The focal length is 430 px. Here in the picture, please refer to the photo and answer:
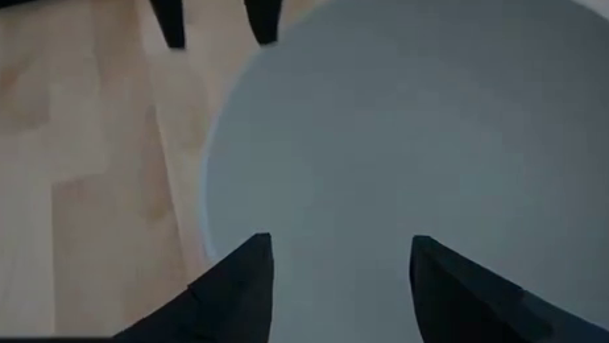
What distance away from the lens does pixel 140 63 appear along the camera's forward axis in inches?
14.89

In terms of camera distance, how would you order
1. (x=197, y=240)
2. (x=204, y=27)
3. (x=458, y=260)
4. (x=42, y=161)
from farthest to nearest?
(x=204, y=27), (x=42, y=161), (x=197, y=240), (x=458, y=260)

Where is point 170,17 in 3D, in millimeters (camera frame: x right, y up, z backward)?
(-33, 38, -104)

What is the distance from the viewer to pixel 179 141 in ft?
1.092

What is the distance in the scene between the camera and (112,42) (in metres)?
0.395

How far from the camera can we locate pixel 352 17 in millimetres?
171

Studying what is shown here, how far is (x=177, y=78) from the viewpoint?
36.8 cm

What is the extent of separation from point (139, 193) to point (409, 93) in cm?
21.4

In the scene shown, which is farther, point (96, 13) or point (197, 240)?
point (96, 13)

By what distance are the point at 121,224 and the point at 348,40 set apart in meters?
0.213

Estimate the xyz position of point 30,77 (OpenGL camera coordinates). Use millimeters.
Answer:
(-246, 85, -377)

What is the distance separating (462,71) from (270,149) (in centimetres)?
8.6

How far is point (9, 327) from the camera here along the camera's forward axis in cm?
26.5

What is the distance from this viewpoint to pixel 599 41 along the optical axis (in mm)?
147

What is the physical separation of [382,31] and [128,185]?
0.225 meters

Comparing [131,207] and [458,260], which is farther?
[131,207]

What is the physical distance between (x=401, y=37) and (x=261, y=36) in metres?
0.082

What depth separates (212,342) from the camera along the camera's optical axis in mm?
60

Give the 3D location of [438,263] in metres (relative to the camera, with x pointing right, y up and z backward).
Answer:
(0.026, -0.018, -0.084)

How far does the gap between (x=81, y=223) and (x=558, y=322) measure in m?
0.310

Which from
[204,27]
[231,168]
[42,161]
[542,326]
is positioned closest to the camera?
[542,326]

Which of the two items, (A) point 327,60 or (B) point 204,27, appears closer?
(A) point 327,60

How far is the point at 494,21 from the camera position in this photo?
16.5cm
